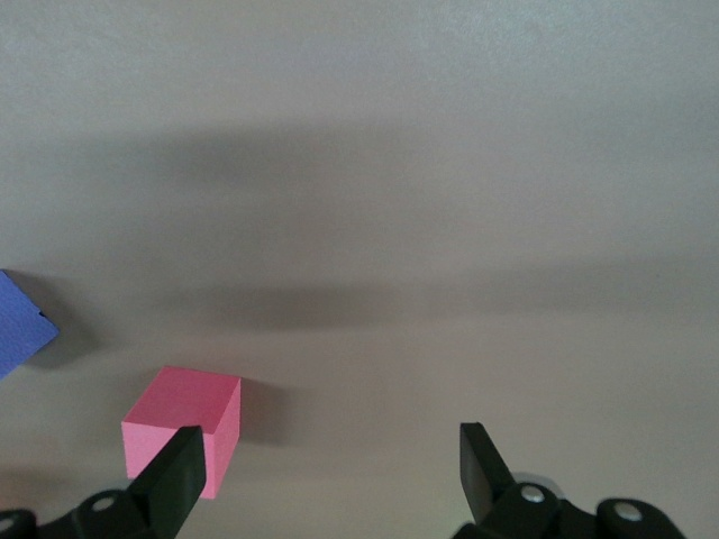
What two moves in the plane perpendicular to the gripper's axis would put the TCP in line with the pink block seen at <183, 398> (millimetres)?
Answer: Left 112 millimetres, down 44 millimetres
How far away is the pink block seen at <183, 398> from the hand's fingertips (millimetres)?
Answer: 180 millimetres
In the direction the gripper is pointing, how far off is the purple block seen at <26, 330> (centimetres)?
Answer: 13 centimetres
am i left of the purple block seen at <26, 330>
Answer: No
